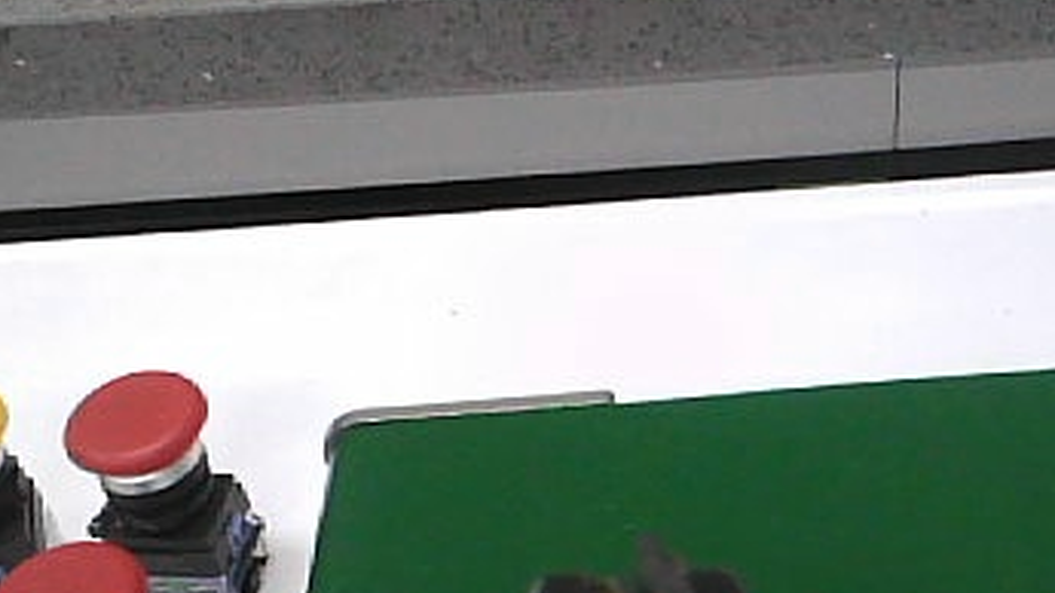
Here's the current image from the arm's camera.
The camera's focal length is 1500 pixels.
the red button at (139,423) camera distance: 16 inches.
